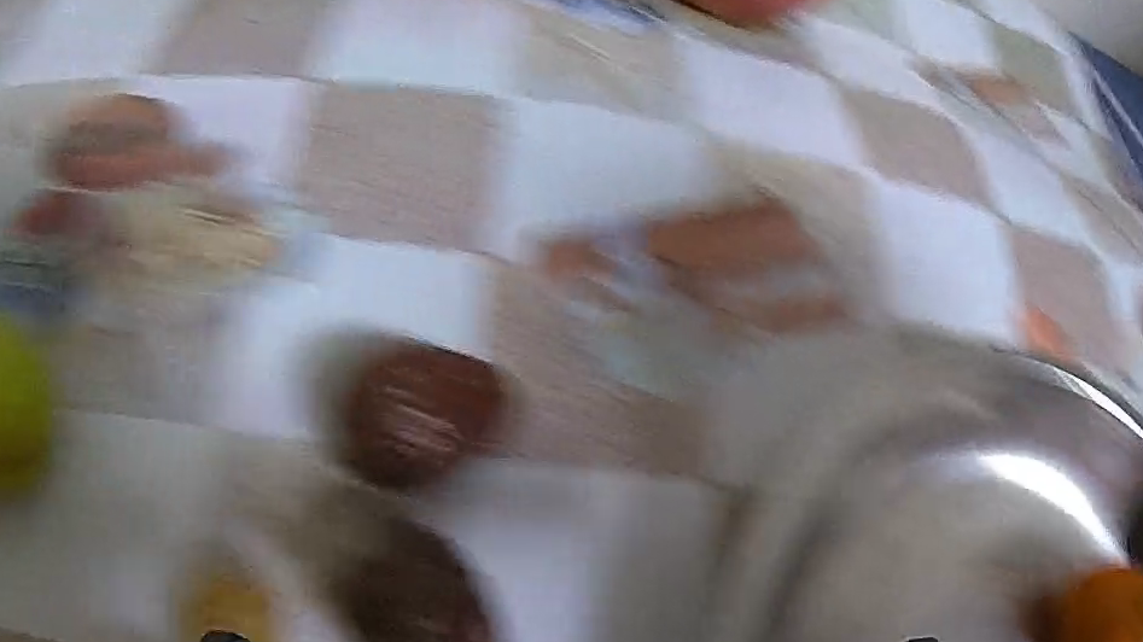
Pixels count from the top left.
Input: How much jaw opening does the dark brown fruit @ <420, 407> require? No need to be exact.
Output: 3 cm.
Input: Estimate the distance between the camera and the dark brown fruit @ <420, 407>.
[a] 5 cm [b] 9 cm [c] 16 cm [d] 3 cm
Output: c
